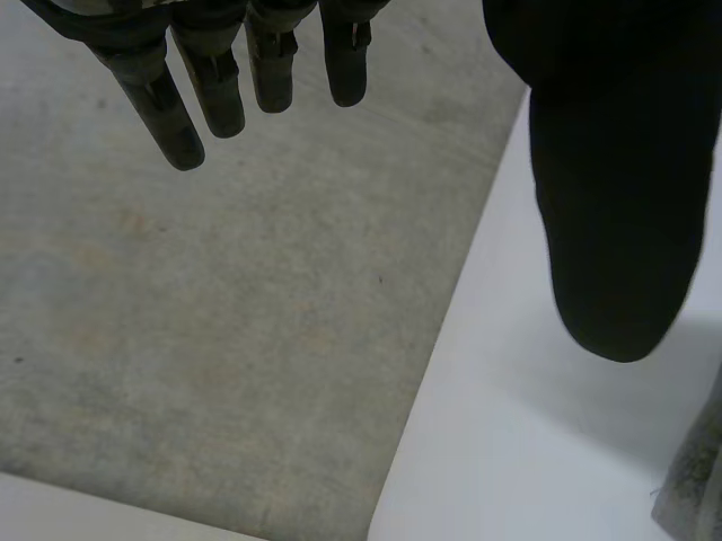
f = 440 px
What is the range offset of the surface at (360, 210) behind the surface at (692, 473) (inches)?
13.7 in
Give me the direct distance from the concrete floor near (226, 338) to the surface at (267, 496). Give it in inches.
8.3 in
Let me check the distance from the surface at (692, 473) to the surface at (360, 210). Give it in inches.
16.9 in
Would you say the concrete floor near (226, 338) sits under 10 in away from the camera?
no
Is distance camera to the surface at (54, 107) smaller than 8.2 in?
no
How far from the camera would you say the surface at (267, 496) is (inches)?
22.2 in
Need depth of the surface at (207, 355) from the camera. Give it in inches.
21.3 in
